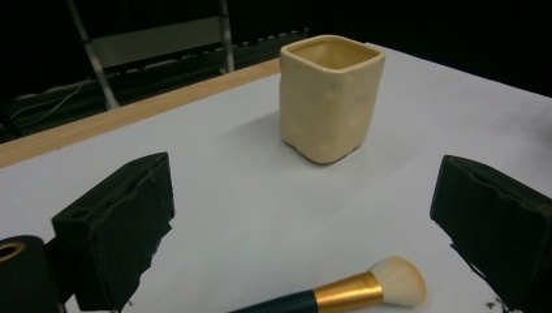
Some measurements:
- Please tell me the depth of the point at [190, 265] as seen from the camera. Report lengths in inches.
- approx. 8.8 in
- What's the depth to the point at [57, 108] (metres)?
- approx. 1.674 m
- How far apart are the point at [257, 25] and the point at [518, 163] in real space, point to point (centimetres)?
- approx. 245.7 cm
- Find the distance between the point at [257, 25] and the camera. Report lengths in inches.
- approx. 96.2 in
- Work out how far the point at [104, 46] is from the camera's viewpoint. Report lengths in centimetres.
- approx. 146.1 cm
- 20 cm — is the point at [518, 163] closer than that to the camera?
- no
